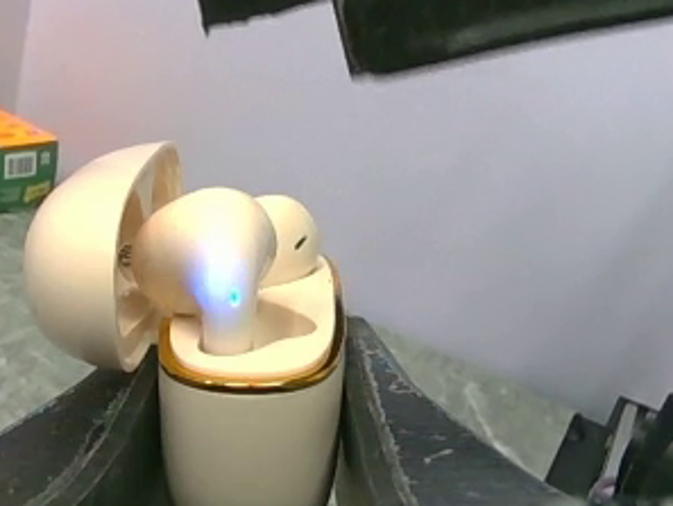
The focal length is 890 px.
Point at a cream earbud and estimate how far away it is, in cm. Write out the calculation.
Pixel: (200, 257)
Edges: (133, 248), (262, 282)
Size in the image = sqrt((262 - 133)^2 + (282 - 248)^2) = 133 px
Actual size: about 1.6 cm
Distance from the camera = focal length * actual size / size in the image = 890 * 1.6 / 133 = 10.7 cm
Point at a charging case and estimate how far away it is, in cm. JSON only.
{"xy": [250, 420], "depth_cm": 9.9}
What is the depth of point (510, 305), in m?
0.81
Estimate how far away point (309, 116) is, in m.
0.85
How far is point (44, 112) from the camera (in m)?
0.99
